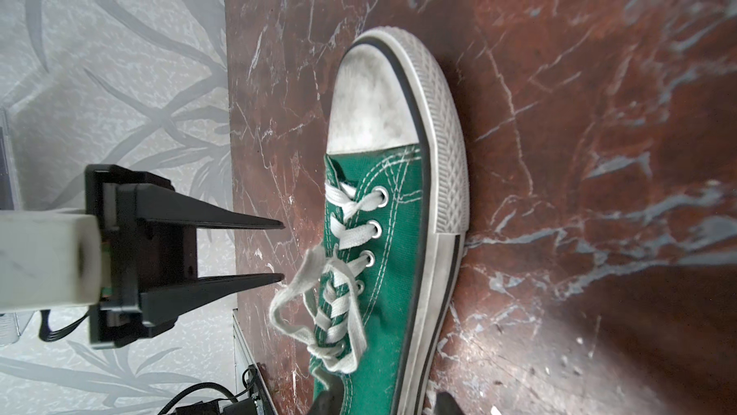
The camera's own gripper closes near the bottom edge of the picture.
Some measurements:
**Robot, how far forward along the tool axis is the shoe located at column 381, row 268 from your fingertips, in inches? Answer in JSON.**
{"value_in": 2.6}

